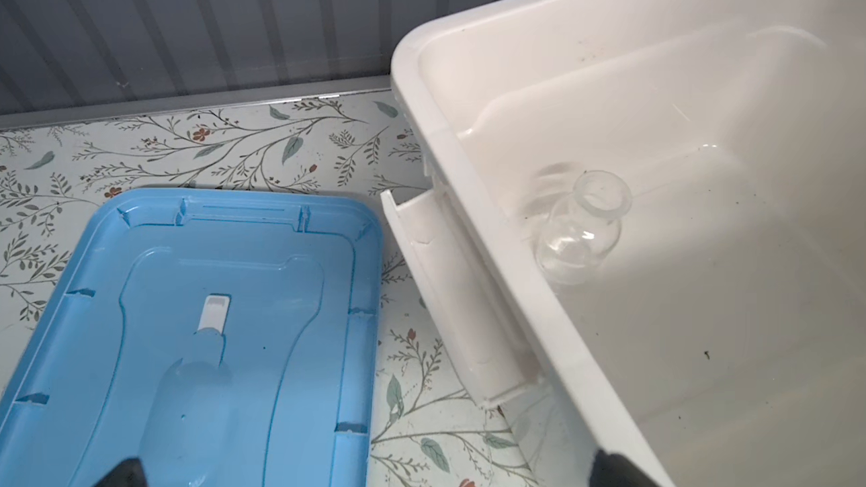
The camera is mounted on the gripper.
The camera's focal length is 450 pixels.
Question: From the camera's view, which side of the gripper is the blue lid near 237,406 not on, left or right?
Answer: right

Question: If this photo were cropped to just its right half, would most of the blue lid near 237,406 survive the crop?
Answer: no

